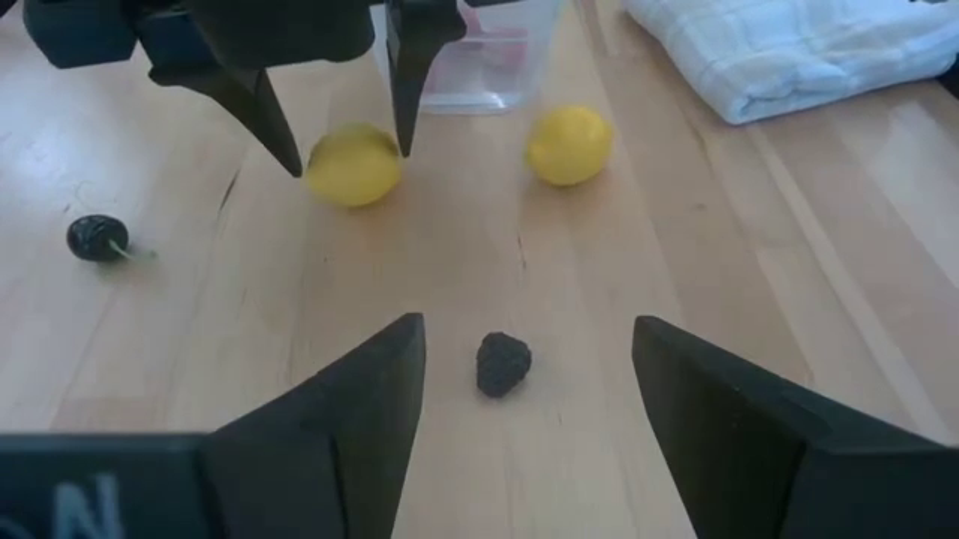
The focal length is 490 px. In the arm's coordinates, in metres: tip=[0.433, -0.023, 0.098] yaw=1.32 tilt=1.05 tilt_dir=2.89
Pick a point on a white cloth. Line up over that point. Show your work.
White cloth: at (773, 57)
Spot straight below the gripper: (506, 488)
Error right in the picture ≈ 0.168 m
Error up in the picture ≈ 0.237 m
Picture right, in the arm's axes = (cos(yaw), sin(yaw)) = (cos(1.32), sin(1.32)) = (0.248, 0.969)
Picture up, in the arm's axes = (-sin(yaw), cos(yaw)) = (-0.969, 0.248)
Move = error right × picture right + error up × picture up = 0.168 × (0.248, 0.969) + 0.237 × (-0.969, 0.248) = (-0.188, 0.222) m
New position = tip + move = (0.433, -0.023) + (-0.188, 0.222) = (0.245, 0.199) m
Length of the move = √((-0.188)² + 0.222²) = 0.291 m
Lined up already (within 0.02 m)? 0.291 ≥ 0.02, so no
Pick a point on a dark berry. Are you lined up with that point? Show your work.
Dark berry: at (504, 357)
Spot straight below the gripper: (506, 488)
Error right in the picture ≈ 0.000 m
Error up in the picture ≈ 0.049 m
Picture right, in the arm's axes = (cos(yaw), sin(yaw)) = (cos(1.32), sin(1.32)) = (0.248, 0.969)
Picture up, in the arm's axes = (-sin(yaw), cos(yaw)) = (-0.969, 0.248)
Move = error right × picture right + error up × picture up = 0.000 × (0.248, 0.969) + 0.049 × (-0.969, 0.248) = (-0.047, 0.012) m
New position = tip + move = (0.433, -0.023) + (-0.047, 0.012) = (0.386, -0.011) m
Length of the move = √((-0.047)² + 0.012²) = 0.049 m
Lined up (within 0.02 m)? 0.049 ≥ 0.02, so no
